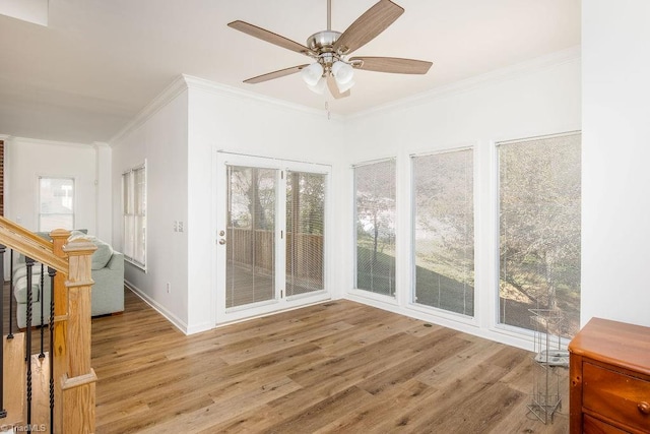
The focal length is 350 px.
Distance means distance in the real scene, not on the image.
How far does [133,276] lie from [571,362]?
562cm

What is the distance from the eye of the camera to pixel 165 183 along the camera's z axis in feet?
13.7

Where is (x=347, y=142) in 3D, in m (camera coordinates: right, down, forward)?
(0.33, -1.07, 5.03)

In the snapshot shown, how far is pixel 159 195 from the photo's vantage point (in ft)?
14.1

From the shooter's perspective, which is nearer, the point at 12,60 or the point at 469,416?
the point at 469,416

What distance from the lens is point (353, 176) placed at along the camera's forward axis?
5008 mm

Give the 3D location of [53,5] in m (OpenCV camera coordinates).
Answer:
(-1.83, -1.43, 2.35)

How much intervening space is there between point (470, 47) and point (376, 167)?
1.99m

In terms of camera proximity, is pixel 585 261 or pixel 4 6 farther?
pixel 4 6

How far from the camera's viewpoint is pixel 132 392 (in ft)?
8.07

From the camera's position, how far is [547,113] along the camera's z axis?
3107mm

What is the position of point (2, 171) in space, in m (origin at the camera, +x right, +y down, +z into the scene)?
(-5.62, -0.80, 6.07)

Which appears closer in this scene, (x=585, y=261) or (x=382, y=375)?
(x=585, y=261)

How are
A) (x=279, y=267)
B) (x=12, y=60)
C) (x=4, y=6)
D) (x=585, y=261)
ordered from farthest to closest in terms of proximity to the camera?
1. (x=279, y=267)
2. (x=12, y=60)
3. (x=4, y=6)
4. (x=585, y=261)

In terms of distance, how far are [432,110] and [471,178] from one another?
929 mm

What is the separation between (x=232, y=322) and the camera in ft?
13.0

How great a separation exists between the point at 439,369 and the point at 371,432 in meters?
1.03

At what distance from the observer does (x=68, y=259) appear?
171 cm

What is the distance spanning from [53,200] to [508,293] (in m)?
7.88

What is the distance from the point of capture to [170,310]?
404cm

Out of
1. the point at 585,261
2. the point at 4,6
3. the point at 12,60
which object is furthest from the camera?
the point at 12,60

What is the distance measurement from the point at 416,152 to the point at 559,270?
74.3 inches

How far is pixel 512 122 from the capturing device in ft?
11.0
